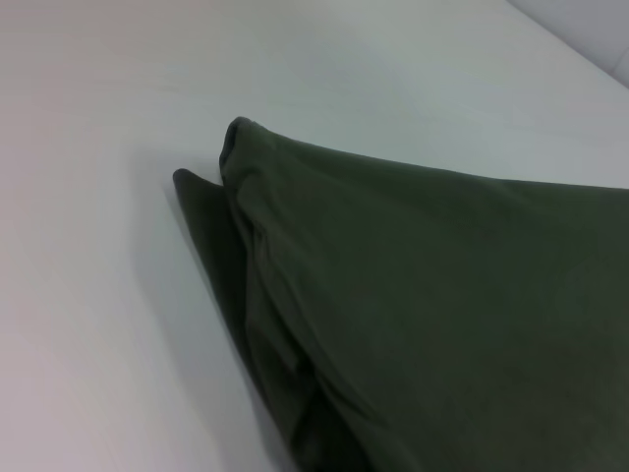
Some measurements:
Operator: I want to know how far pixel 606,277 is from the camera.
Robot: 40.7 centimeters
Operator: How far is pixel 92,302 from where the picture was taken?
Robot: 23.6 centimeters
Operator: Find the distance between pixel 485,129 and the camera.
Robot: 54.4 centimeters
Operator: Camera-to-pixel 528,279 range?
Robot: 36.8 centimeters
Operator: Identify the one closer to the camera: pixel 170,149 or pixel 111,374.
Robot: pixel 111,374
